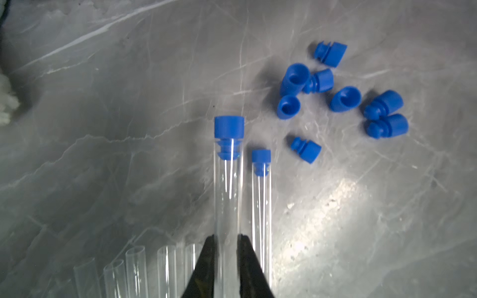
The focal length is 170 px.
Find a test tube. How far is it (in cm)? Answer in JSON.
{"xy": [260, 155], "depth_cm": 13.6}
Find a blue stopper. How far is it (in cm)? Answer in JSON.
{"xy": [346, 99], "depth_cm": 12.7}
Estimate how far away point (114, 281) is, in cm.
15.6
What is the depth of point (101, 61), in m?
0.16
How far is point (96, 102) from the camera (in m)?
0.16
